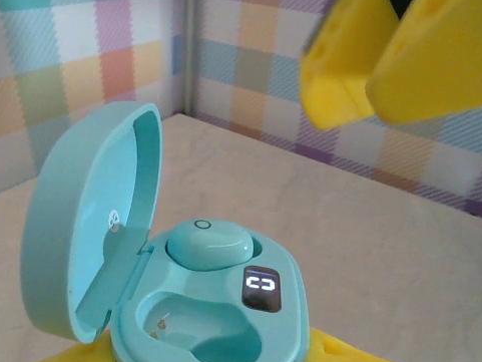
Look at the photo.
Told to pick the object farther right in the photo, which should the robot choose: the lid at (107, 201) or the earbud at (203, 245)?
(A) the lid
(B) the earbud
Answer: (B)
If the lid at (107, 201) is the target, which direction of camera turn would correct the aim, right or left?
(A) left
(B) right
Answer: (A)
